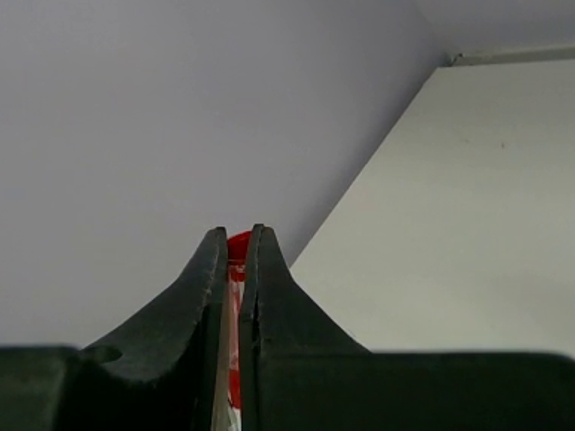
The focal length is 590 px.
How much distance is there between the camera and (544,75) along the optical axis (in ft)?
2.21

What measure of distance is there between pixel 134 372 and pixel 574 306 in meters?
0.47

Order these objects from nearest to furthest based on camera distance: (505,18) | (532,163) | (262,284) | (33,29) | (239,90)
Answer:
(262,284) < (33,29) < (532,163) < (239,90) < (505,18)

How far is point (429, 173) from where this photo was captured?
0.68 meters

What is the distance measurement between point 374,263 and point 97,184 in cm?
30.2

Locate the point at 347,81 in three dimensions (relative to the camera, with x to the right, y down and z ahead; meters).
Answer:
(0.077, -0.173, 0.750)

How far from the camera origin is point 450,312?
0.54 meters

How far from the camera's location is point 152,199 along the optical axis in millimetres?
632

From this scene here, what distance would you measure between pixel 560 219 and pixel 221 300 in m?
0.50

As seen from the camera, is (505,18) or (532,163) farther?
(505,18)

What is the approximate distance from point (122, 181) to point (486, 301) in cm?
37.2

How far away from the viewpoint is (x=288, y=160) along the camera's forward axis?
2.359 ft

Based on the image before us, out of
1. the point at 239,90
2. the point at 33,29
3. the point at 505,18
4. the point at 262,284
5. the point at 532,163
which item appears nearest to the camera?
the point at 262,284

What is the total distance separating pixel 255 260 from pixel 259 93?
58.3 centimetres

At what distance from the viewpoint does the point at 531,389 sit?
3.4 centimetres

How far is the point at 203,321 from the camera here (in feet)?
0.29

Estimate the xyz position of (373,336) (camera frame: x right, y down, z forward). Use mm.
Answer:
(81, 113, 572)

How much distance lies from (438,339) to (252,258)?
43.9 cm

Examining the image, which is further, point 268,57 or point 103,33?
point 268,57

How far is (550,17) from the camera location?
0.68 m

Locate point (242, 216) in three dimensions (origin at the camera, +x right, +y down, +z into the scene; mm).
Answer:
(-54, 1, 695)

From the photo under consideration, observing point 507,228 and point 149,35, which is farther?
point 149,35

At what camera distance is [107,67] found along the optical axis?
584mm
